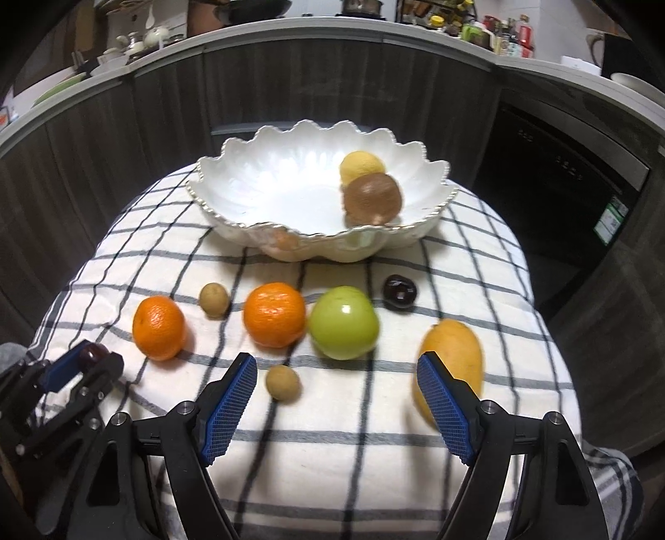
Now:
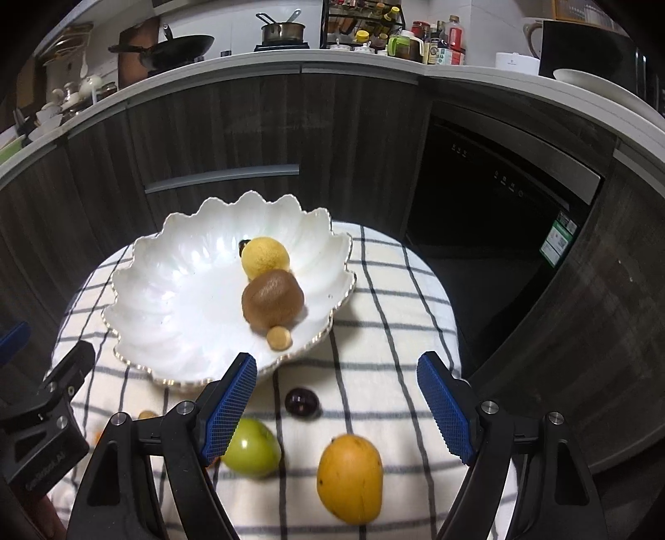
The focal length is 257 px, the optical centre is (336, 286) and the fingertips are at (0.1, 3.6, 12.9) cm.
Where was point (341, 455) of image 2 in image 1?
[448, 336]
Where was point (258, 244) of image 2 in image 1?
[360, 154]
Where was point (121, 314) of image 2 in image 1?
[205, 194]
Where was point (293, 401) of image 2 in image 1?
[393, 285]
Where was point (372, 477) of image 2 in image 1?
[477, 362]
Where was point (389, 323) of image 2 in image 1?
[472, 248]
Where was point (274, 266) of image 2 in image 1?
[376, 171]
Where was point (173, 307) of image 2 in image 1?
[259, 202]
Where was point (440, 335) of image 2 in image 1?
[515, 269]
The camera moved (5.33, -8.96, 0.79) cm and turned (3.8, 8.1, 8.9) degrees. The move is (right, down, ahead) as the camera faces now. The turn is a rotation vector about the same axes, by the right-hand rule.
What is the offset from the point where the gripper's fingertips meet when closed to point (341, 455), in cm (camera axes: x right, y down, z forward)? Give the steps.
In image 1: (448, 336)
Lens distortion: too large to triangulate
Estimated depth: about 15.5 cm
Right of the camera: about 0.4 cm
Down from the camera: about 12.1 cm
From the fingertips = (right, down, depth) - fingertips = (0.4, 12.1, 15.5) - (0.1, 3.6, 12.9) = (0.3, 8.5, 2.6) cm
Between the fingers? no
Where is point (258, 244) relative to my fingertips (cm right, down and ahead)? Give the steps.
In image 1: (360, 154)
Lens distortion: too large to triangulate
Estimated depth: about 27.4 cm
Right of the camera: about -8.7 cm
Down from the camera: about -4.7 cm
From the fingertips = (right, down, depth) - fingertips = (-8.7, -4.7, 27.4) - (0.1, 3.6, 12.9) = (-8.8, -8.3, 14.5) cm
Between the fingers? no
